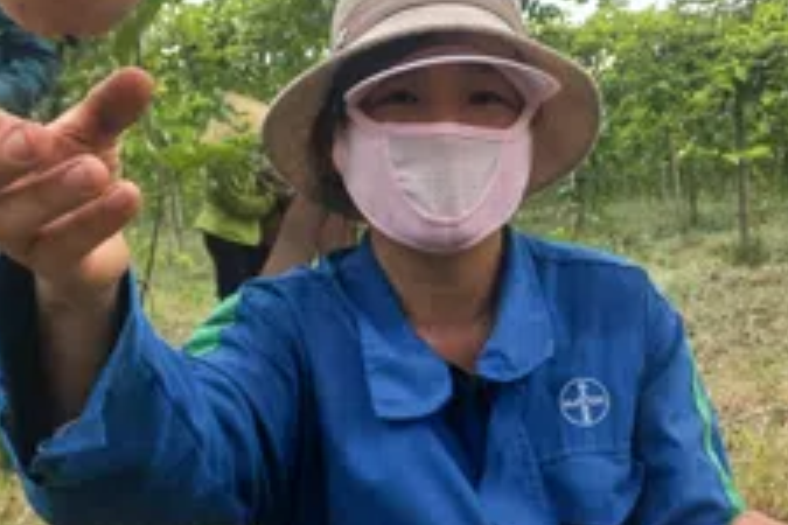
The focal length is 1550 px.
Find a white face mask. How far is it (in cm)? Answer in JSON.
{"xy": [439, 166], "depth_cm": 137.8}
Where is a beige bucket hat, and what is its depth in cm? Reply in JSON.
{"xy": [425, 12], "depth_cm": 140.4}
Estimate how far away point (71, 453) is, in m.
1.047
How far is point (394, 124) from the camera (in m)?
1.399
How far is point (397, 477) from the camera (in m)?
1.327
